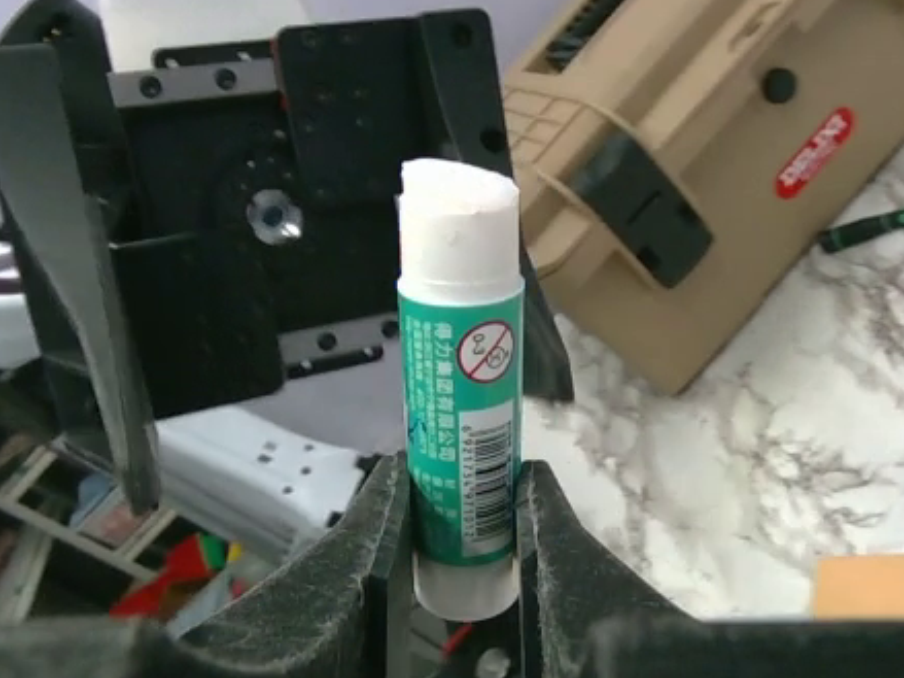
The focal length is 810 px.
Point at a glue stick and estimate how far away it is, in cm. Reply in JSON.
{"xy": [460, 281], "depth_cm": 11.5}
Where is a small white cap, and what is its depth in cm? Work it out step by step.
Position in the image: (456, 207)
Opposite edges: (400, 223), (517, 223)
Apparent size = 517 − 400 = 117 px
Actual size ≈ 1.7 cm
Depth = focal length × actual size ÷ apparent size = 810 × 1.7 ÷ 117 = 11.8 cm
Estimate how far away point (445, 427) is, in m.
0.12
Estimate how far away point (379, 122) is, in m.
0.23
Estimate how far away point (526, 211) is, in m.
0.52
